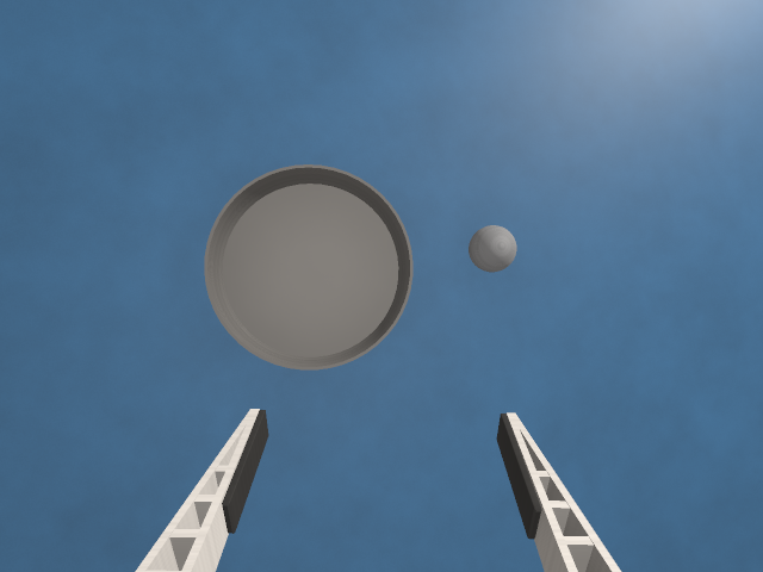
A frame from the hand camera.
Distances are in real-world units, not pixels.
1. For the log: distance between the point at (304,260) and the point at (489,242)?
11.9 centimetres
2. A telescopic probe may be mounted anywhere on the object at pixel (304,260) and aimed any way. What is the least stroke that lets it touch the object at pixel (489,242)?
4.3 centimetres
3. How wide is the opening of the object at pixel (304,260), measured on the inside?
11.9 centimetres
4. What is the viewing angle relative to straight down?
8 degrees
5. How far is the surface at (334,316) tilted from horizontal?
0 degrees
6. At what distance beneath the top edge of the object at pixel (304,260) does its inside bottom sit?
2.6 centimetres
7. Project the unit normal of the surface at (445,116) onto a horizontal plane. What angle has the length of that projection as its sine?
0 degrees
